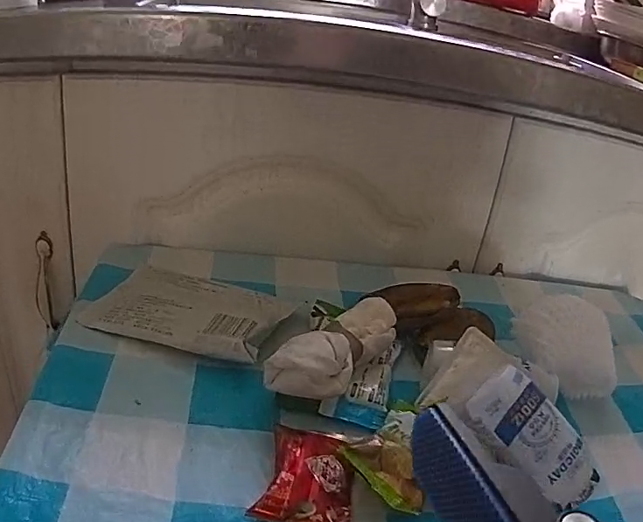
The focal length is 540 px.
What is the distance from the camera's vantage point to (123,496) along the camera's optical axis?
9.62 inches

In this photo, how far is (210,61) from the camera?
1.273 ft

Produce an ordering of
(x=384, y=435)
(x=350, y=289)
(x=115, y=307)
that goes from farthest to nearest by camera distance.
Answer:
(x=350, y=289) → (x=115, y=307) → (x=384, y=435)

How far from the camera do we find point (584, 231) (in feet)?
1.773

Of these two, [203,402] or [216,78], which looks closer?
[203,402]

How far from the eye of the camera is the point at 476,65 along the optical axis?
1.364 ft

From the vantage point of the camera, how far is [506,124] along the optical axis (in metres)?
0.470

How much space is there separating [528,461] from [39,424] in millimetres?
281

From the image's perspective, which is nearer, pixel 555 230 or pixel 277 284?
pixel 277 284

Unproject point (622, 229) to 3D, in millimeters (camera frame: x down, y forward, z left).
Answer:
(-35, 549, -351)

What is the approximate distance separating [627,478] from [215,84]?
0.435m

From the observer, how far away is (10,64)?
14.62 inches

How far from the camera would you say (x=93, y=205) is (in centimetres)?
45.1

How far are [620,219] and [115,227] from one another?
53.7 cm

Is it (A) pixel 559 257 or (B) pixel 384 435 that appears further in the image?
(A) pixel 559 257

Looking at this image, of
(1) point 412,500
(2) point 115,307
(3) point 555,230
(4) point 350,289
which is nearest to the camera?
(1) point 412,500

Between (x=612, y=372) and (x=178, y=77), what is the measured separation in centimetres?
42.2

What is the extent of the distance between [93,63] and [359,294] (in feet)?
0.975

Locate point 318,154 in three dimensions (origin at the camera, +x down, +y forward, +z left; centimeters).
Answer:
(-9.2, 46.0, 0.1)

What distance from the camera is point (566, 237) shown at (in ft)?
1.776

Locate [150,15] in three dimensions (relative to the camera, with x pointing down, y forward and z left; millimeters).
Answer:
(-187, 361, 121)

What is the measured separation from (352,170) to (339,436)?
0.248 meters

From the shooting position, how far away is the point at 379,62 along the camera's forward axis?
406mm
